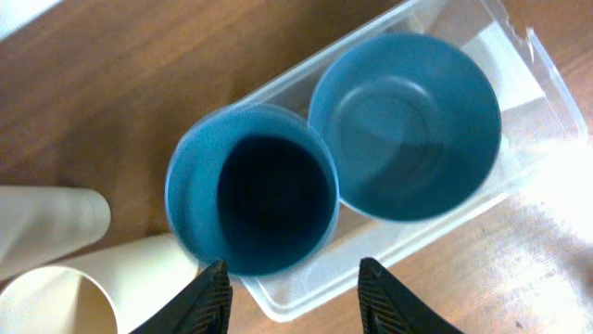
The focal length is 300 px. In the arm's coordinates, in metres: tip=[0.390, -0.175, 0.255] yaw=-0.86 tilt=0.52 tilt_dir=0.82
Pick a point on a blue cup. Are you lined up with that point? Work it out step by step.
Blue cup: pixel (404, 112)
Where the gripper would land: (310, 209)
Offset right in the picture ≈ 0.100 m
Offset up in the picture ≈ 0.107 m
Picture right, in the arm's axes = (cos(yaw), sin(yaw)) = (cos(-0.86), sin(-0.86)) = (0.652, -0.758)
Picture up, in the arm's axes = (-sin(yaw), cos(yaw)) = (0.758, 0.652)
Move = offset right × picture right + offset up × picture up = 0.100 × (0.652, -0.758) + 0.107 × (0.758, 0.652) = (0.146, -0.006) m
Goal = tip + move = (0.390, -0.175) + (0.146, -0.006) = (0.536, -0.181) m
Distance to move = √(0.146² + (-0.006)²) = 0.146 m
Lined up (within 0.02 m)? 0.146 ≥ 0.02, so no
